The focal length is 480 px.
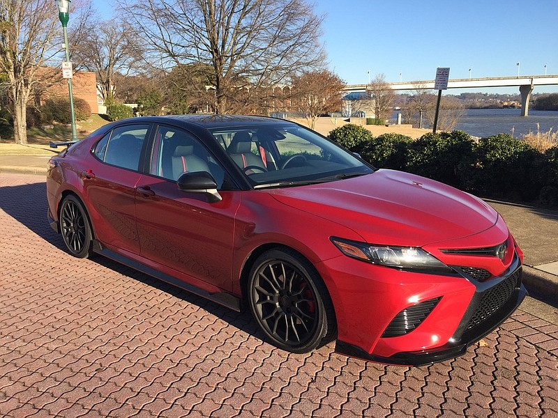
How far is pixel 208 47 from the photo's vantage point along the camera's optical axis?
15312 millimetres

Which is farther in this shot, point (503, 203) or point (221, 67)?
point (221, 67)

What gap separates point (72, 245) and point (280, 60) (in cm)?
1126

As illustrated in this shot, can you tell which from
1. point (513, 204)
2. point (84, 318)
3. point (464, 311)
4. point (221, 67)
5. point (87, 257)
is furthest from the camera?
point (221, 67)

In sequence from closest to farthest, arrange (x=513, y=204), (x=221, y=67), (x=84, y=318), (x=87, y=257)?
(x=84, y=318) → (x=87, y=257) → (x=513, y=204) → (x=221, y=67)

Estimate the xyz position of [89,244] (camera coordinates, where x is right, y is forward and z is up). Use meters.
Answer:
(-2.10, 5.38, -0.40)

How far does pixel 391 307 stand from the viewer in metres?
2.88

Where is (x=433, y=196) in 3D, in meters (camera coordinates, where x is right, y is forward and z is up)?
(1.20, 3.77, 0.10)

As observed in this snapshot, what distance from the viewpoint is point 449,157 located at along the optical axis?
860cm

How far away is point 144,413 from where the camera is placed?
2.82m

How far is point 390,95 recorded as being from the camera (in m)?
68.3

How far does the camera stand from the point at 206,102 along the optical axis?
1581 centimetres

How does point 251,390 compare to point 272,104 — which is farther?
point 272,104

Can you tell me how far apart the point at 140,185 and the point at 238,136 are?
103cm

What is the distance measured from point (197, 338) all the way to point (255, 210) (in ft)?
3.68

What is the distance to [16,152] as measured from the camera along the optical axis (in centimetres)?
1852

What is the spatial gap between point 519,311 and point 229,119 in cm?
316

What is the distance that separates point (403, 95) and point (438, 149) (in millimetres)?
74122

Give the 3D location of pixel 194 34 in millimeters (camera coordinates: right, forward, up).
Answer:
(-2580, 14883, 5364)

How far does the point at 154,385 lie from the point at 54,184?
3.61 meters

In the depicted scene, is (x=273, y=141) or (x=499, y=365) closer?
(x=499, y=365)

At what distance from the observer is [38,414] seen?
9.29 ft

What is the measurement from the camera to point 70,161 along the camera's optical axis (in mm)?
5609
